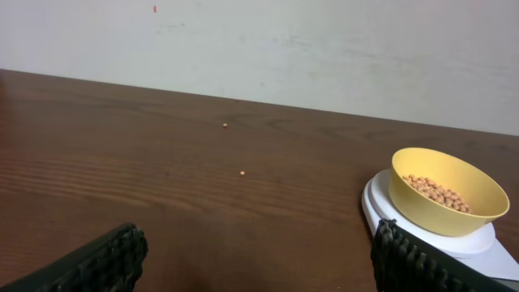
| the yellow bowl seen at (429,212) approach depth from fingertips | 14.0 cm |
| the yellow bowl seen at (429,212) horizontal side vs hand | right |
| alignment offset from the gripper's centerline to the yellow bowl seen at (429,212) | 17.2 cm to the right, 10.7 cm down |
